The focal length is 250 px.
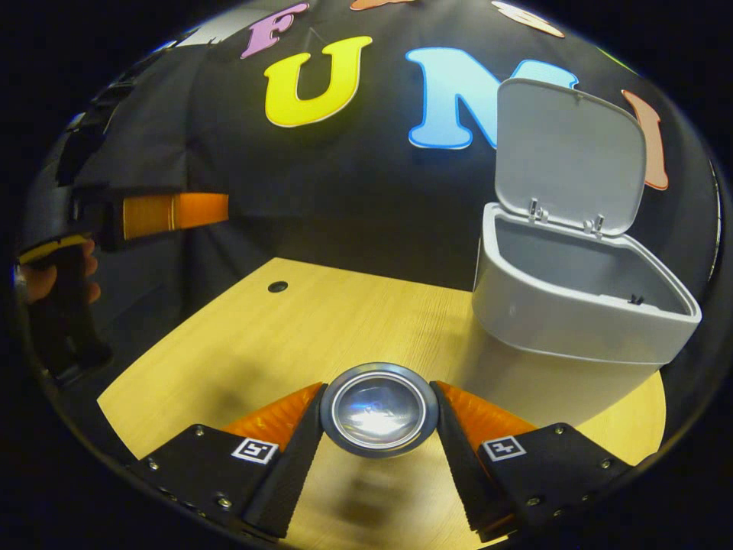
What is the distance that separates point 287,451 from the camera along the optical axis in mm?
66

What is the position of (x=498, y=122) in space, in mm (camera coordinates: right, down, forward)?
(137, -185, 180)

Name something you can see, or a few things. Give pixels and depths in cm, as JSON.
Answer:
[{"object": "pop can", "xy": [378, 409], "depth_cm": 10.8}, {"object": "garbage bin", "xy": [574, 321], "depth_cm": 9.3}, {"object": "tabletop", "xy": [314, 328], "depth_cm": 46.0}]

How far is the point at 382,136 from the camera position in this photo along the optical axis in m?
0.412

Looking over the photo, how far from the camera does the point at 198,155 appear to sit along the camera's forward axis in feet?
1.823

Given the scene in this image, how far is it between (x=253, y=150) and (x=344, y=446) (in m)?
0.737

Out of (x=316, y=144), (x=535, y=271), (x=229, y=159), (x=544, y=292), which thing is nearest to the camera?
(x=544, y=292)

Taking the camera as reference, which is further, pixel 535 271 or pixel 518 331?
pixel 535 271

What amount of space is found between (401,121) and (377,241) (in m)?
0.308

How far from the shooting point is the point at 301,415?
97 mm

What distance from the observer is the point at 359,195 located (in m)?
0.512

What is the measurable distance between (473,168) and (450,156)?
0.050 metres

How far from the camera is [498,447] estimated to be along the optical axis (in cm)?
5.5

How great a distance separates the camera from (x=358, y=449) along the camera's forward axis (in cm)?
9.0

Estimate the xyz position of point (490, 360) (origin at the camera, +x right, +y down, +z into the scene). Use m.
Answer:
(0.085, 0.066, 0.142)

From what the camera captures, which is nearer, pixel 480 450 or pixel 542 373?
pixel 480 450

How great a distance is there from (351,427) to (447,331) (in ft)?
1.185

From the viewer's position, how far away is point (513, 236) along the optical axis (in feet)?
0.815
